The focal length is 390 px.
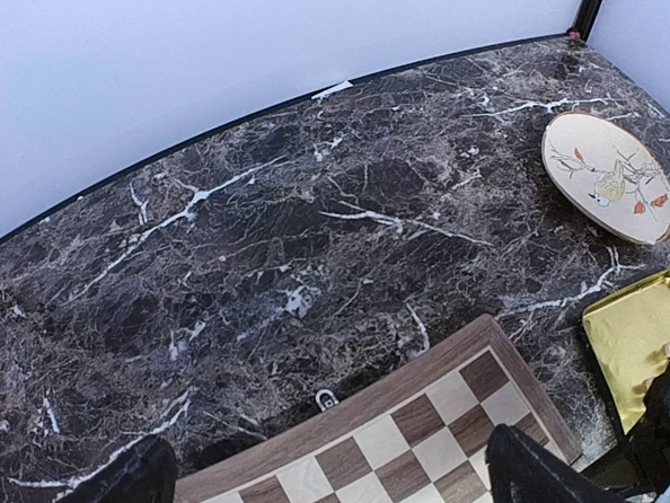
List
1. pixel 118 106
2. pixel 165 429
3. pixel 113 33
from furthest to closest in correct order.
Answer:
pixel 118 106, pixel 113 33, pixel 165 429

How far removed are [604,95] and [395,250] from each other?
0.474 m

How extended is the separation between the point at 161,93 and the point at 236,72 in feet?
0.302

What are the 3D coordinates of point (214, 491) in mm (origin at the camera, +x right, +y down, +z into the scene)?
(-85, 171, 231)

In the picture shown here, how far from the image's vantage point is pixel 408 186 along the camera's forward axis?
39.3 cm

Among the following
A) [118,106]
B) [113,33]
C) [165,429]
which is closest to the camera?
[165,429]

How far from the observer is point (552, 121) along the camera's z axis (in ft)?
1.339

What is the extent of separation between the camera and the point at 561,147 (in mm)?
404

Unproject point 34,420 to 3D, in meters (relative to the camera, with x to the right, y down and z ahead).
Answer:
(-0.291, 0.164, 0.271)

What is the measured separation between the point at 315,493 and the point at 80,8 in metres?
0.464

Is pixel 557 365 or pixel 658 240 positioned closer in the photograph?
pixel 557 365

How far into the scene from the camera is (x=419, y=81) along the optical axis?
0.485 m

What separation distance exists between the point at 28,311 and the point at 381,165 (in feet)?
1.392

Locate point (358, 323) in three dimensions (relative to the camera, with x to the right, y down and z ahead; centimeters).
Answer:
(1.9, 6.0, 32.1)

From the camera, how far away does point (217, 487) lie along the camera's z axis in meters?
0.233

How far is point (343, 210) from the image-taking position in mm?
379

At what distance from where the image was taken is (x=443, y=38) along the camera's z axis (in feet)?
1.697

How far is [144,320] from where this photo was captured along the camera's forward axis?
325mm

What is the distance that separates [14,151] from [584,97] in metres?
0.779

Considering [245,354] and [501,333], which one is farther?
[245,354]

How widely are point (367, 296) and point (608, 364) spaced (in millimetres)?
238

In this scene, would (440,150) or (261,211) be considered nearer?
(261,211)

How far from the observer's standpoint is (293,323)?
322mm
